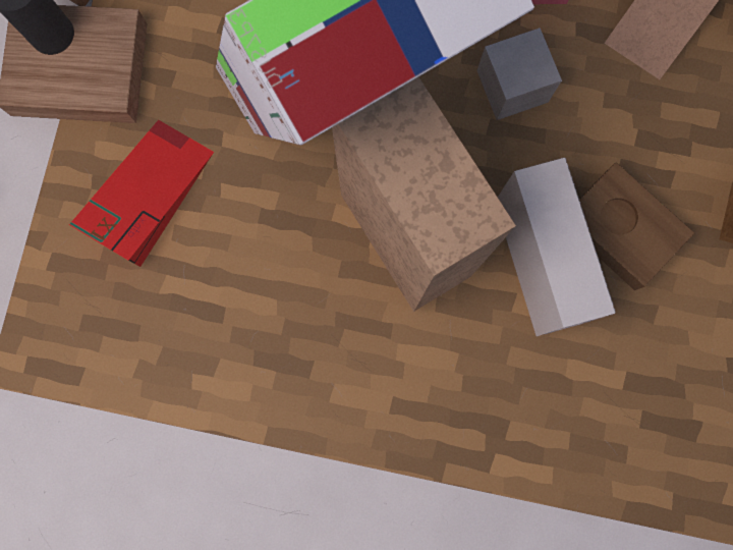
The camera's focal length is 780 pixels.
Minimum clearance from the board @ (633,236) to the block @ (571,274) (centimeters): 0.6 centimeters
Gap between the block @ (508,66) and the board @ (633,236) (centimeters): 5.6 centimeters
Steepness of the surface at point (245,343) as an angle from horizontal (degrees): 0°
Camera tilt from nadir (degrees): 9°
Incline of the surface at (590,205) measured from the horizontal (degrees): 0°
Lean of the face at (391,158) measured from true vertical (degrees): 90°
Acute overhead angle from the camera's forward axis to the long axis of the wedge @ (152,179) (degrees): 32°
